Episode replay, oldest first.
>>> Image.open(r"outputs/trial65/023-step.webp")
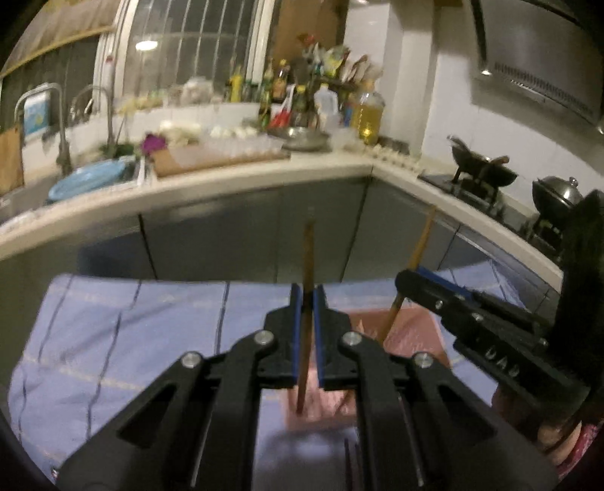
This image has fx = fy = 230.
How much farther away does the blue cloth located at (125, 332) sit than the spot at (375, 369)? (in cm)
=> 16.7 centimetres.
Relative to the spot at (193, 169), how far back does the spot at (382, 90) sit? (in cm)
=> 46.9 centimetres.
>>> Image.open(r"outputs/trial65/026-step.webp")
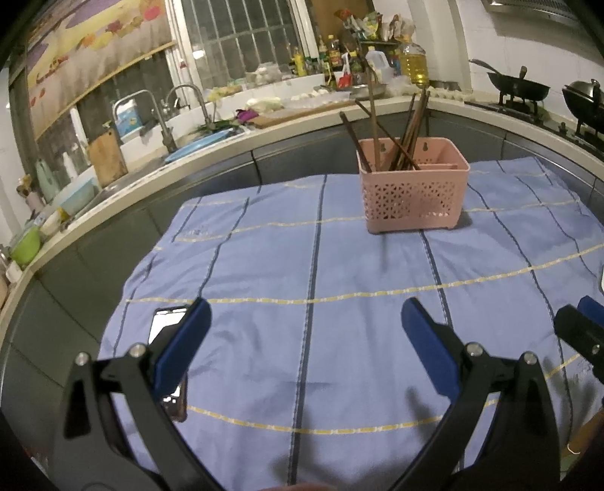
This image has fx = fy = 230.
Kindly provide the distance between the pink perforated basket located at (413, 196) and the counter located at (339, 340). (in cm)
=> 21.0 centimetres.
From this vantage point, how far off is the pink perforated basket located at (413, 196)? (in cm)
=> 29.4 centimetres.
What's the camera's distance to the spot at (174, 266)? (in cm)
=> 37.0 centimetres.
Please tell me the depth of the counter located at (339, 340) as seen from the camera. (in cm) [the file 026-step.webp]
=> 23.1 centimetres.
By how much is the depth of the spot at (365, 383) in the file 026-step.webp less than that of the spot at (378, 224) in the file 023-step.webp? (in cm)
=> 65.8 centimetres.
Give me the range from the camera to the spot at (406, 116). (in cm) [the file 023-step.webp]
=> 102.6 centimetres.
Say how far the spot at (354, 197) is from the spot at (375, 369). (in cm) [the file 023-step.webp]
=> 80.5 centimetres.
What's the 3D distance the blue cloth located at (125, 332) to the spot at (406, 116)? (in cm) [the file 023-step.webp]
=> 135.5 centimetres.
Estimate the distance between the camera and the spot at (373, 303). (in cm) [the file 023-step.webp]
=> 38.2 centimetres.
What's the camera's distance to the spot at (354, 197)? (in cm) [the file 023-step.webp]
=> 83.4 centimetres.
